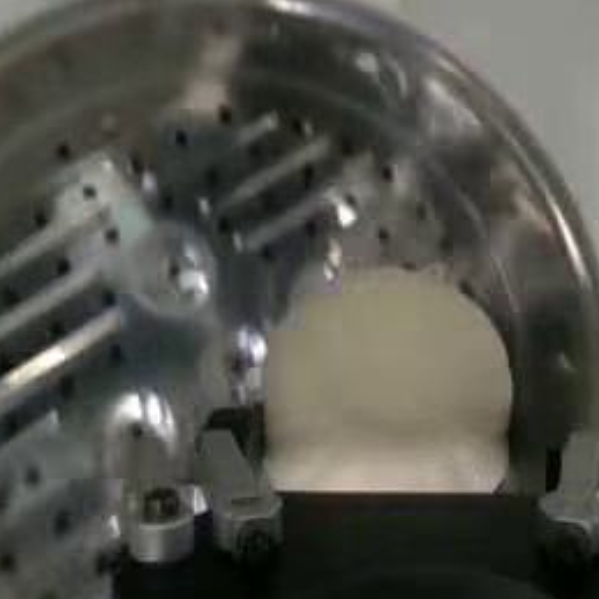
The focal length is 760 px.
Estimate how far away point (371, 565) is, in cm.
14.3
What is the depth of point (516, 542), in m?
0.15
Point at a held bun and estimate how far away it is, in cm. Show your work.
Location: (375, 392)
Endpoints: (269, 380), (512, 380)
Size in pixels = 512 - 269 = 243 px
Actual size ≈ 7.3 cm
Distance = focal length · actual size / size in pixels = 760 · 7.3 / 243 = 22.8 cm
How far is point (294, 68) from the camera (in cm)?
36.1
